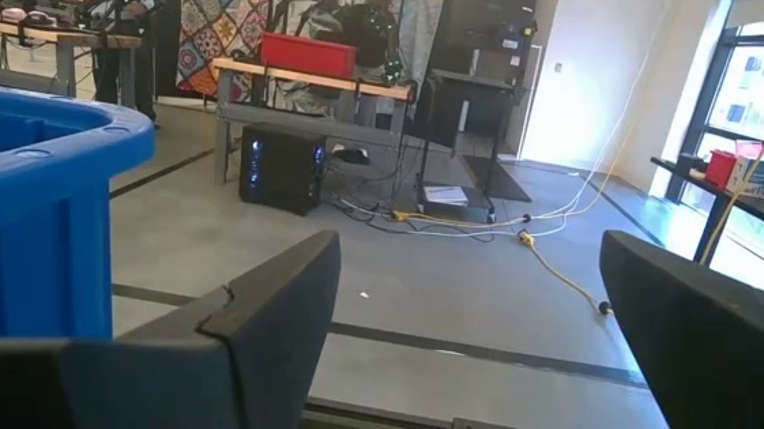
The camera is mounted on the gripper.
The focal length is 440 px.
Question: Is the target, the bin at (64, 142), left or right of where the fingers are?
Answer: left

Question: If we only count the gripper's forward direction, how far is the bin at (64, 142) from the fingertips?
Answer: around 6.4 cm

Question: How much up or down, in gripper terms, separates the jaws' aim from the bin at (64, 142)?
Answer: up: 1.2 cm

